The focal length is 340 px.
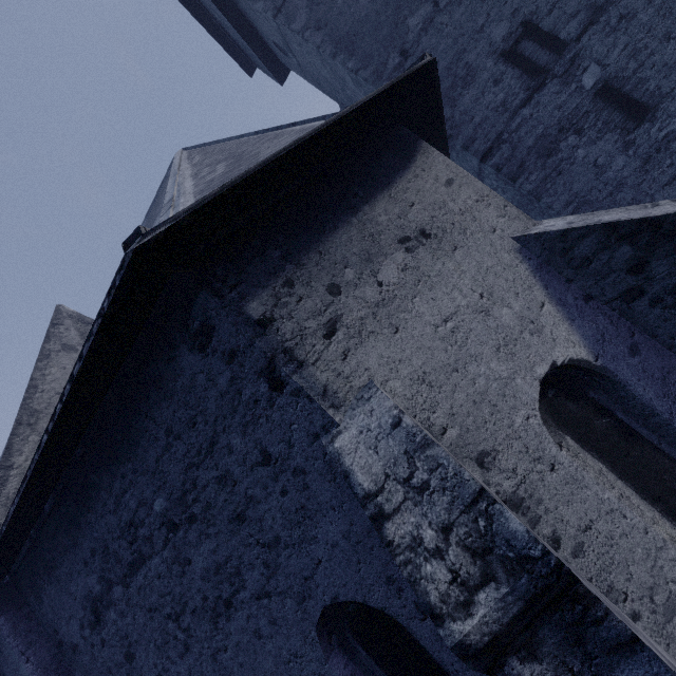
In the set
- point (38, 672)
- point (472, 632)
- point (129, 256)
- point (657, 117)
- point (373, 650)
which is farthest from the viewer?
point (657, 117)

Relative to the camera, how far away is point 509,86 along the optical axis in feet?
19.0

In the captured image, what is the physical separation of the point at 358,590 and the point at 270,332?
2447 millimetres

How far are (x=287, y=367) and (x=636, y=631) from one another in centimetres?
268

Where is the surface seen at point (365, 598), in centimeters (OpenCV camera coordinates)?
(25, 231, 299)

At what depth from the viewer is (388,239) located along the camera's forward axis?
3.66 m

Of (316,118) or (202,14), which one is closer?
(316,118)

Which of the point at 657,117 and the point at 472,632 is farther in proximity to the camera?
the point at 657,117

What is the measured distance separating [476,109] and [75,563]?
936 centimetres

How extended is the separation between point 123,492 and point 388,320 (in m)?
3.69

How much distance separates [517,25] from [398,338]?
6.23 m

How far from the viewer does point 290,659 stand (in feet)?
11.1

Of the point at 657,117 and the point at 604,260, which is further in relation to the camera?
the point at 657,117

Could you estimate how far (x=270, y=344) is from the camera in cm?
308

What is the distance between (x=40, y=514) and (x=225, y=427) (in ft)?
11.9

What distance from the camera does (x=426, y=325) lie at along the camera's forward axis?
10.9 feet

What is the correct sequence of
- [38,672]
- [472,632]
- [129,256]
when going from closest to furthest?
[472,632] < [129,256] < [38,672]

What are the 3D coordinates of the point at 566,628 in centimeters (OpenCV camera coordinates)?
(110, 139, 162)

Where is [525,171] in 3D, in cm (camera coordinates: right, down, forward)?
(324, -288, 585)

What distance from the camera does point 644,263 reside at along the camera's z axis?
3.29 m

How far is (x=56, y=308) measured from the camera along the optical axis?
9930mm

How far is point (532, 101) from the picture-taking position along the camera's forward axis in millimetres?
5691

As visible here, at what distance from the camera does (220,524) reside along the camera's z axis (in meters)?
3.50
